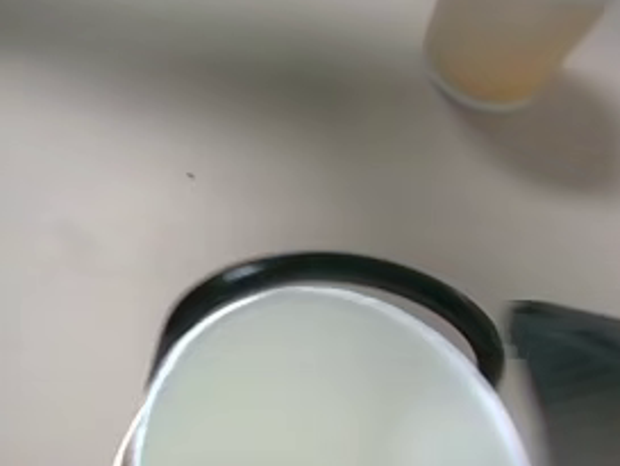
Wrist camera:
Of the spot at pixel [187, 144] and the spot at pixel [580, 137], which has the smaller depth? the spot at pixel [187, 144]
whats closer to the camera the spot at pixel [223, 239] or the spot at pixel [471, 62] the spot at pixel [223, 239]
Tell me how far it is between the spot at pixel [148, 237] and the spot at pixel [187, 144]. 47 millimeters
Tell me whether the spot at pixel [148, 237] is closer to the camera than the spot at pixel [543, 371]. no
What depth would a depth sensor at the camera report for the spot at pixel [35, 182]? 321 millimeters
